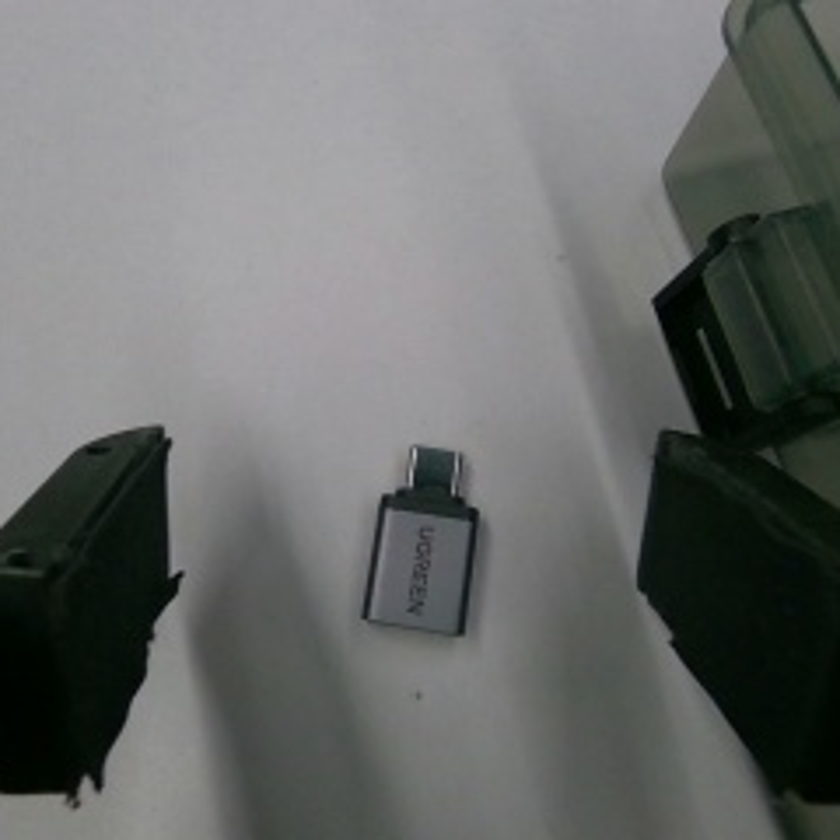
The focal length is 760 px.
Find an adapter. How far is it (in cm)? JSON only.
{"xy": [428, 516], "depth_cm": 10.9}
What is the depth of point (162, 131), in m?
0.14
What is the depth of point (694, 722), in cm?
10.6
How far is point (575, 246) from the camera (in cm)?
12.7
